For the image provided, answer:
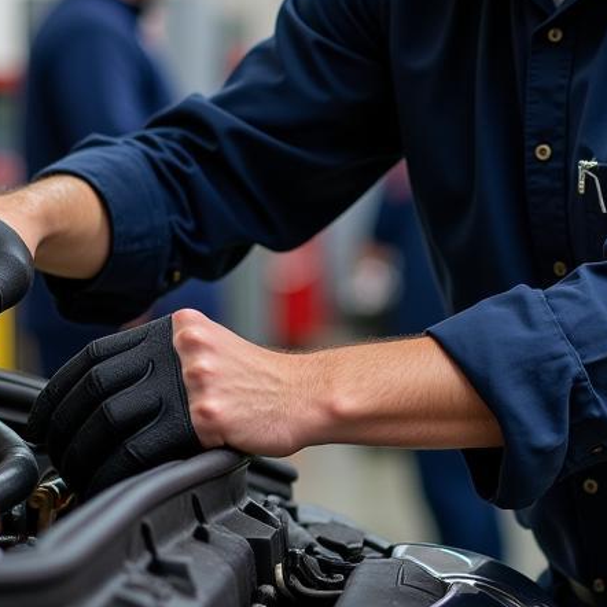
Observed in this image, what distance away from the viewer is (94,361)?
1379 mm

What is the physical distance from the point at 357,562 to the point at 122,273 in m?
0.44

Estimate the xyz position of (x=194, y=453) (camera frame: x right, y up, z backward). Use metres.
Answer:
(-0.08, -0.11, -1.32)

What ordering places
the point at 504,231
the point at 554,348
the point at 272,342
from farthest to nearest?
the point at 272,342 > the point at 504,231 > the point at 554,348

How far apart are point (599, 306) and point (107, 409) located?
354mm

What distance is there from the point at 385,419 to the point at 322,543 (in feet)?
0.78

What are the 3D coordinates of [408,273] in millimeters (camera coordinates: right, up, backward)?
(296, 83, -5184)

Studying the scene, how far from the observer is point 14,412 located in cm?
176

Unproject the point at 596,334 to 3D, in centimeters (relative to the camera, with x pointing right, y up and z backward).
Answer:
(20, -2, -128)

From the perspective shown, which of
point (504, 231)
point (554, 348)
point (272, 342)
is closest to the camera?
point (554, 348)

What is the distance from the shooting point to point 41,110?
13.9ft

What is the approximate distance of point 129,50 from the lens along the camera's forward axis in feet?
13.8

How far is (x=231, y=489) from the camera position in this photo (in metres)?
1.44

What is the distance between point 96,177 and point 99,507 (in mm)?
647

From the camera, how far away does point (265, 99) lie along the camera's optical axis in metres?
1.87

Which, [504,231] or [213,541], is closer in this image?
[213,541]

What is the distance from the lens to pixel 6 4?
8726 mm

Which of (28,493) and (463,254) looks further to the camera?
(463,254)

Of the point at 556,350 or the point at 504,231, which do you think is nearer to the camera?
the point at 556,350

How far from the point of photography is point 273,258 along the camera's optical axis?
11096 millimetres

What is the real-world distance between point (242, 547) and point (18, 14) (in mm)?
7891

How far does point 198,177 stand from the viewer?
1832 mm

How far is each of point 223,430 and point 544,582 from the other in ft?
2.28
